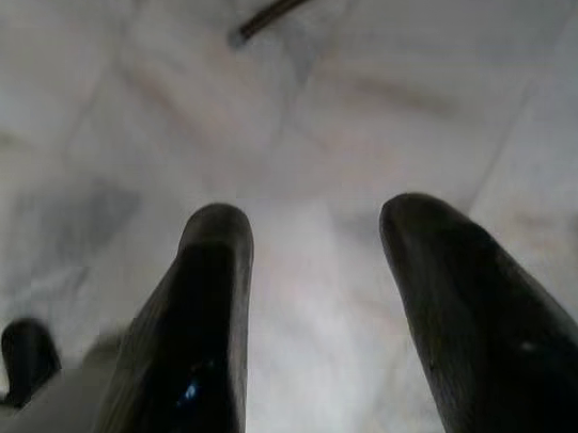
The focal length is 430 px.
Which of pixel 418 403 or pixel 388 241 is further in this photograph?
pixel 418 403

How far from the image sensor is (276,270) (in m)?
0.652

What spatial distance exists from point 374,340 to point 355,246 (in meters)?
0.146

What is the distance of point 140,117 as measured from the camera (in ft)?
2.114

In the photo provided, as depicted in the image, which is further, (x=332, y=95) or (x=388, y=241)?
(x=332, y=95)

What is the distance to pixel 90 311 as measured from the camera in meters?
0.614

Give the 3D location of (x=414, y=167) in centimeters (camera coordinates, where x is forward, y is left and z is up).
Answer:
(69.9, -19.9, 7.8)

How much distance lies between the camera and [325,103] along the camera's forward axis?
2.234 feet

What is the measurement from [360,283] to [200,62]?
42.2 cm

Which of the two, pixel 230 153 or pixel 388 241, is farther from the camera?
pixel 230 153

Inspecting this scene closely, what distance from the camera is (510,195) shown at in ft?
2.385

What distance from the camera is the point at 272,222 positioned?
2.155ft

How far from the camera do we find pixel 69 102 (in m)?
0.634

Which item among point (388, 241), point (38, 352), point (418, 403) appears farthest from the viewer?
point (418, 403)

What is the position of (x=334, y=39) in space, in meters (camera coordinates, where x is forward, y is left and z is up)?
(0.693, -0.073, 0.285)

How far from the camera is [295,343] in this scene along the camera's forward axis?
64.7cm

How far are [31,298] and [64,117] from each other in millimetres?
271

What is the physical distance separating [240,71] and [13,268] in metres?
0.447

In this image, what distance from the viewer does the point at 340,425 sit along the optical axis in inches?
25.52

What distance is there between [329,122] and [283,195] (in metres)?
0.139

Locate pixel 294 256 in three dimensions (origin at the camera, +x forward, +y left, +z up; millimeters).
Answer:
(657, -7, -61)

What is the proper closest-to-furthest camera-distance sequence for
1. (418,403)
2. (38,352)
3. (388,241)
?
(388,241), (38,352), (418,403)

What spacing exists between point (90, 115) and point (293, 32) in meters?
0.341
